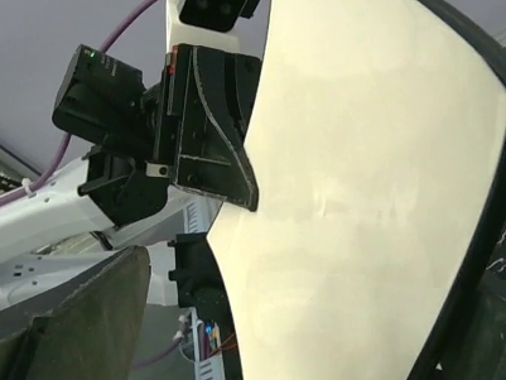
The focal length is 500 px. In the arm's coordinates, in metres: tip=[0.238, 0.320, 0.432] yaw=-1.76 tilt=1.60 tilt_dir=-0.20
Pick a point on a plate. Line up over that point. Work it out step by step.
Plate: at (374, 237)
Where the gripper would land: (329, 307)
Offset right in the image ≈ 0.027 m
Offset up in the image ≈ 0.004 m
Image right, in the arm's axes = (cos(yaw), sin(yaw)) = (cos(-1.76), sin(-1.76)) = (-0.188, -0.982)
Image up, in the arm's axes = (-sin(yaw), cos(yaw)) = (0.982, -0.188)
Move = offset right × image right + offset up × image up = 0.027 × (-0.188, -0.982) + 0.004 × (0.982, -0.188) = (-0.001, -0.027) m
New position = tip + move = (0.238, 0.320) + (-0.001, -0.027) = (0.237, 0.293) m
Length of the move = √((-0.001)² + (-0.027)²) = 0.027 m
Lined up to begin with (within 0.02 m)? 0.027 ≥ 0.02, so no
